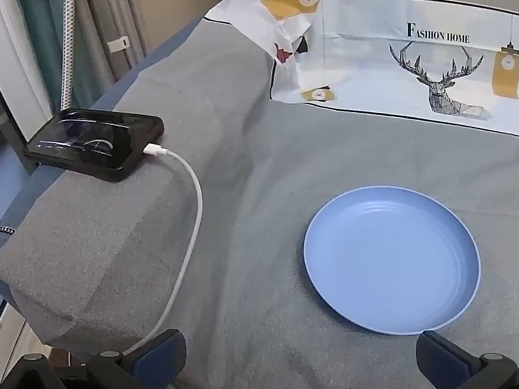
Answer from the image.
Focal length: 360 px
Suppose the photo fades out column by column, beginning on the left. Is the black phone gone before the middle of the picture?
Yes.

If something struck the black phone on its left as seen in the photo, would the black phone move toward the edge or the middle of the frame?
The middle.

